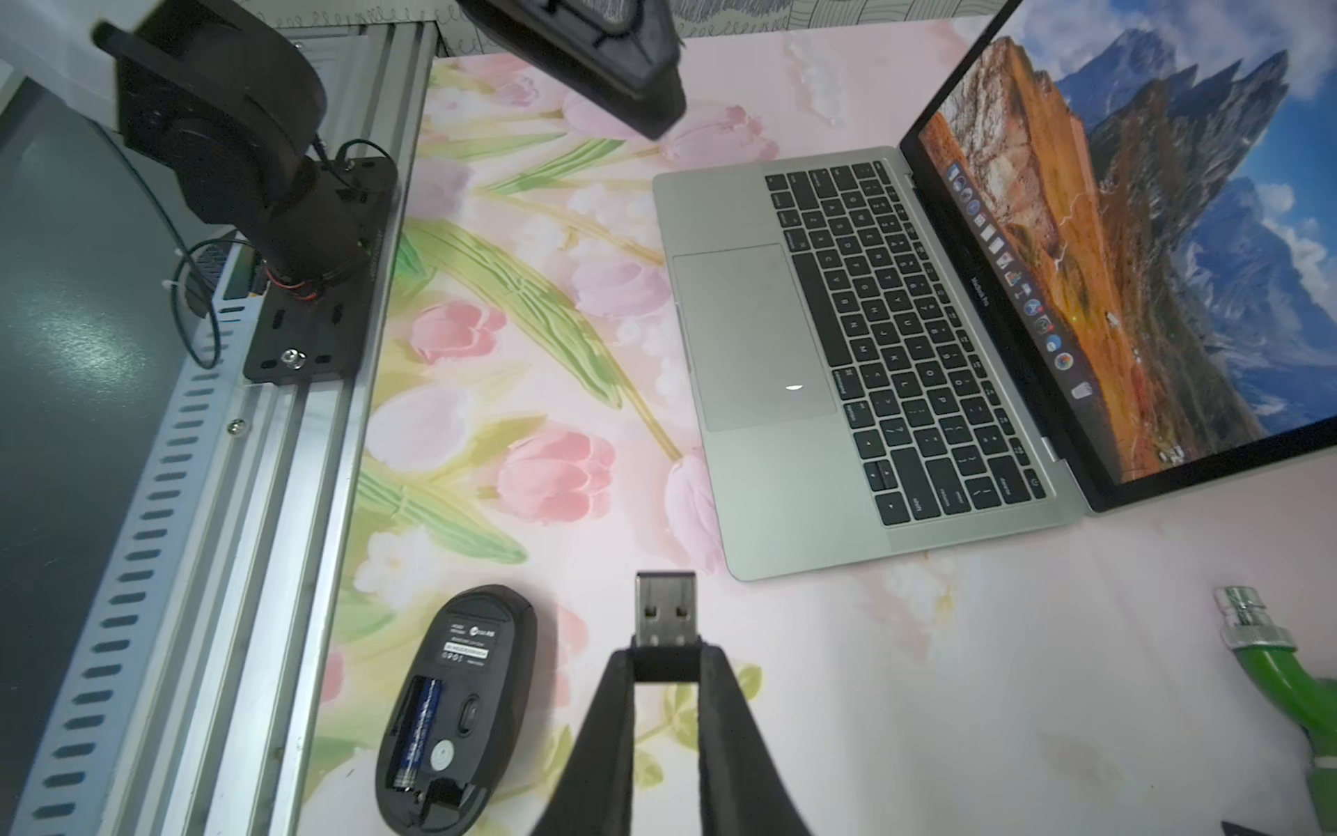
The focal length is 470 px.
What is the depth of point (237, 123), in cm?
24.1
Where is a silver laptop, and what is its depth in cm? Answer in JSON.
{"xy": [760, 341], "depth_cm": 32.5}
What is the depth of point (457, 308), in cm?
34.7
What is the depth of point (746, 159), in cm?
41.0
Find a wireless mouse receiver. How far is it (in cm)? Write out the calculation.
Pixel: (666, 616)
Opposite edges: (636, 609), (696, 609)
Size in the image = 696 - 636 = 60 px
Actual size ≈ 1.2 cm
Depth = focal length * actual size / size in the image = 470 * 1.2 / 60 = 9.4 cm
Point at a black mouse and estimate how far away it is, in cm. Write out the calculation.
Pixel: (455, 710)
Opposite edges: (400, 693), (518, 734)
Size in the image = sqrt((518 - 400)^2 + (734 - 693)^2) = 125 px
Actual size ≈ 6.0 cm
Depth = focal length * actual size / size in the image = 470 * 6.0 / 125 = 22.6 cm
